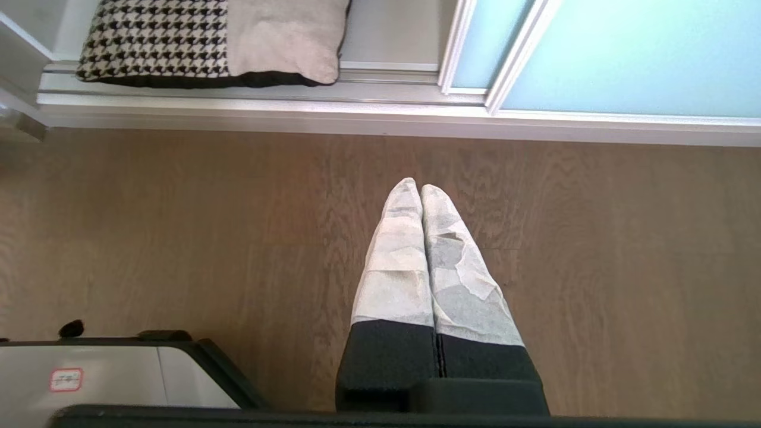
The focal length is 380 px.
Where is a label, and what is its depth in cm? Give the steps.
Pixel: (64, 376)
Opposite edges: (49, 380), (81, 380)
Size in pixels = 81 − 49 = 32 px
Actual size ≈ 3.5 cm
Depth = focal length × actual size / size in pixels = 380 × 3.5 / 32 = 41.6 cm
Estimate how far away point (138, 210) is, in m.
0.745
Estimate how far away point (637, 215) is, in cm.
76.7
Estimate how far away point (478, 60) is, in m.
0.638
